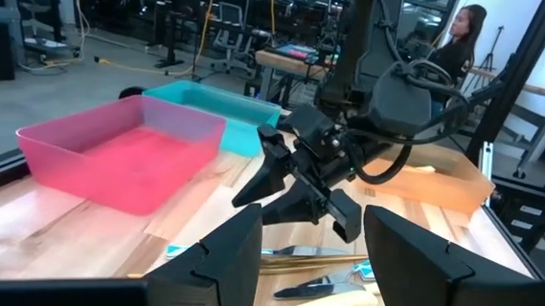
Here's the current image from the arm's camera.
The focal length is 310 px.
<question>The blade at (314, 291) — depth?</question>
<answer>329 mm</answer>
<question>The blade at (314, 291), relative to the gripper: left side or right side?</question>
<answer>right</answer>
<question>In the gripper's frame of reference, is the blade at (314, 291) up or down from the jaws' axis, and how much?</question>
<answer>185 mm down</answer>
